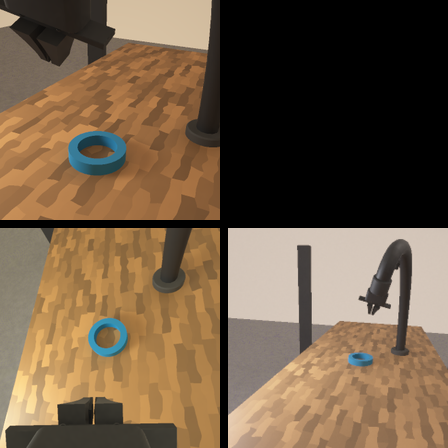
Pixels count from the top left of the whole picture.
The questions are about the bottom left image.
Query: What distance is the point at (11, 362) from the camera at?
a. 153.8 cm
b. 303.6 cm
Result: a
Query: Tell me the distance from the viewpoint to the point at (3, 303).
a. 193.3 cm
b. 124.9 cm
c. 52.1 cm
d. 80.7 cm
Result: a
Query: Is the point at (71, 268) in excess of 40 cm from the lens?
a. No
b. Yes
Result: b
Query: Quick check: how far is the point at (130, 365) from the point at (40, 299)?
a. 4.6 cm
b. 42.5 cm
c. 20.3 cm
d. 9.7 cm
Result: b
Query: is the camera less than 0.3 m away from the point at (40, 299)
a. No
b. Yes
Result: a
